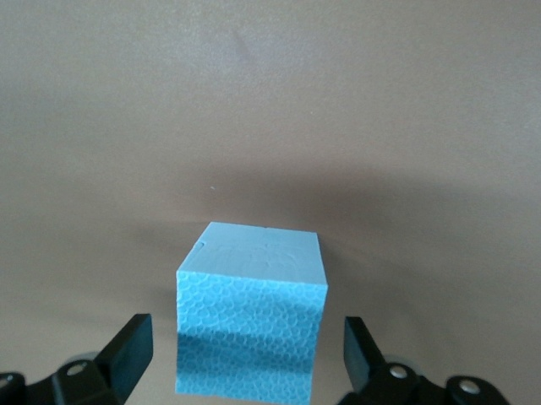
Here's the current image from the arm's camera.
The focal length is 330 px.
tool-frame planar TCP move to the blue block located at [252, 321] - right 0.3 cm, then up 2.0 cm
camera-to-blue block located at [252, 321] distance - 12.2 cm
